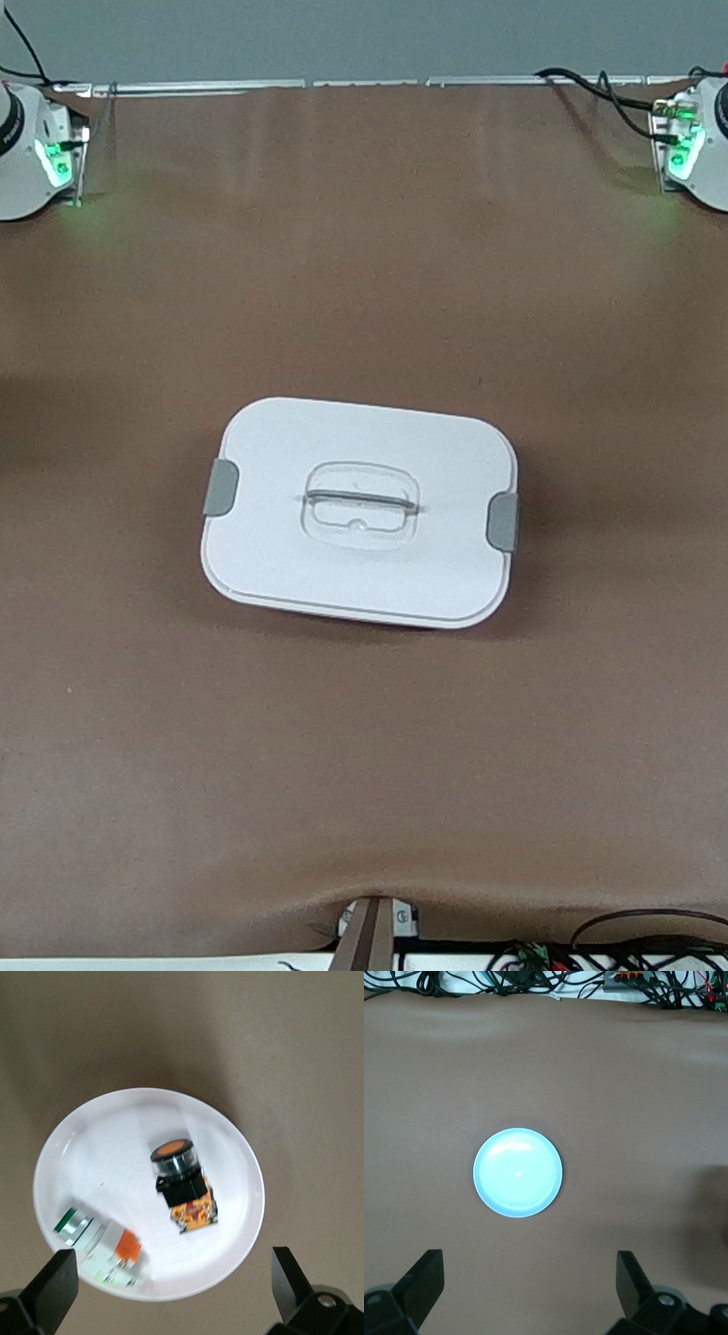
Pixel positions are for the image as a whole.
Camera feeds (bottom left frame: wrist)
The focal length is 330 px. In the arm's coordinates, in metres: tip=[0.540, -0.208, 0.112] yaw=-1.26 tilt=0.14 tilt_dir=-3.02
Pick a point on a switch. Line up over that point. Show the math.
Switch: at (181, 1181)
Spot straight below the gripper: (183, 1183)
Gap right in the picture ≈ -0.002 m
Gap up in the picture ≈ 0.002 m
Picture right, in the arm's axes = (cos(yaw), sin(yaw)) = (cos(-1.26), sin(-1.26)) = (0.306, -0.952)
Picture up, in the arm's axes = (-sin(yaw), cos(yaw)) = (0.952, 0.306)
Move = gap right × picture right + gap up × picture up = -0.002 × (0.306, -0.952) + 0.002 × (0.952, 0.306) = (0.001, 0.003) m
Goal = tip + move = (0.540, -0.208) + (0.001, 0.003) = (0.541, -0.205) m
Length of the move = √(0.001² + 0.003²) = 0.003 m
Already lined up (within 0.02 m)? 0.003 < 0.02, so yes
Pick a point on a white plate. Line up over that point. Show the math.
White plate: at (75, 1151)
Spot straight below the gripper: (183, 1183)
Gap right in the picture ≈ -0.087 m
Gap up in the picture ≈ 0.020 m
Picture right, in the arm's axes = (cos(yaw), sin(yaw)) = (cos(-1.26), sin(-1.26)) = (0.306, -0.952)
Picture up, in the arm's axes = (-sin(yaw), cos(yaw)) = (0.952, 0.306)
Move = gap right × picture right + gap up × picture up = -0.087 × (0.306, -0.952) + 0.020 × (0.952, 0.306) = (-0.008, 0.089) m
Goal = tip + move = (0.540, -0.208) + (-0.008, 0.089) = (0.532, -0.119) m
Length of the move = √((-0.008)² + 0.089²) = 0.089 m
Already lined up (within 0.02 m)? 0.089 ≥ 0.02, so no
